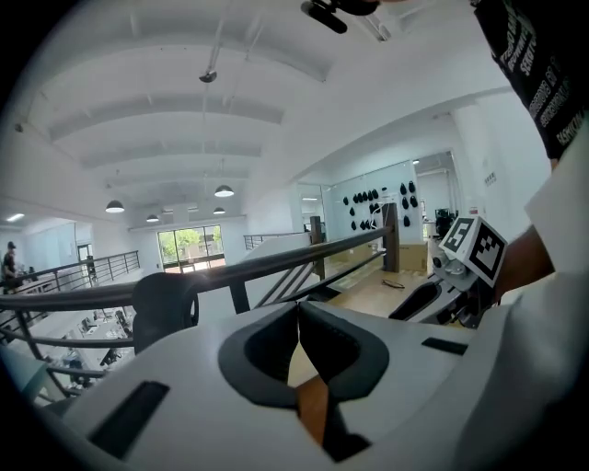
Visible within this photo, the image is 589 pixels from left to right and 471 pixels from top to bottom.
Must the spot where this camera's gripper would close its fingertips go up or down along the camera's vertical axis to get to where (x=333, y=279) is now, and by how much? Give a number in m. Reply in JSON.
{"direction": "down", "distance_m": 0.222}

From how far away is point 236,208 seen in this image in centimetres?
560.0

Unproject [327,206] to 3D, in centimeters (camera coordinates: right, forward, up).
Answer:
(96.7, 422.5, 87.1)

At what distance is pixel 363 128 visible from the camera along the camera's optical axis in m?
1.369

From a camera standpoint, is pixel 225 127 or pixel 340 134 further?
pixel 225 127

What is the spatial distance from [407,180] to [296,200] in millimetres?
2673

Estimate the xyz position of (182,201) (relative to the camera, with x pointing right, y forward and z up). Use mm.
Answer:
(-4549, 4604, 1307)

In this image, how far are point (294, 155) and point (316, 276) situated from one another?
2.443m

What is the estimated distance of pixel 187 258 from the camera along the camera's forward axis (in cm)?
482.6

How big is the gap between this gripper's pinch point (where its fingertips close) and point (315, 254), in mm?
623

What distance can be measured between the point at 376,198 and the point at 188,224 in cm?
651.2

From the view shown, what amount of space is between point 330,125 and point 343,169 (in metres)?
2.182

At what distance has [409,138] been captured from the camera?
1.827 metres

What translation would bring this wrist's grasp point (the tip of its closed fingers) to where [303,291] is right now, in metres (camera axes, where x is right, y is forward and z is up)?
(0.030, 0.594, -0.248)

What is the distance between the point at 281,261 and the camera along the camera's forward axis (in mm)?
616

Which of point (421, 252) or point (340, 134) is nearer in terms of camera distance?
point (340, 134)

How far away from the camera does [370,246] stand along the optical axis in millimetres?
3095

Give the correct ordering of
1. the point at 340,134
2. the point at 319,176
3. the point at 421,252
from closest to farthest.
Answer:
the point at 340,134, the point at 421,252, the point at 319,176

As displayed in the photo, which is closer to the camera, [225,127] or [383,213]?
[383,213]

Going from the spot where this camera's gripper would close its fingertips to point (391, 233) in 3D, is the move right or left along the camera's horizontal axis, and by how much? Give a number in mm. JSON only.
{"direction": "right", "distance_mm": 1052}

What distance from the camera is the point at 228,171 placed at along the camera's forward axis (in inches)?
177.59

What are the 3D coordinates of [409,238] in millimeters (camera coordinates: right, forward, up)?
(2559, 2648, -98)

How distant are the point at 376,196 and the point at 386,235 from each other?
238.3 cm

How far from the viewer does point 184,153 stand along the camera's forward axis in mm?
2770

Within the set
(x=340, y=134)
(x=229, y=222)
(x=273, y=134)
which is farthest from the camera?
(x=229, y=222)

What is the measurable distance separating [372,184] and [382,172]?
0.395 metres

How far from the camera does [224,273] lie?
48.3cm
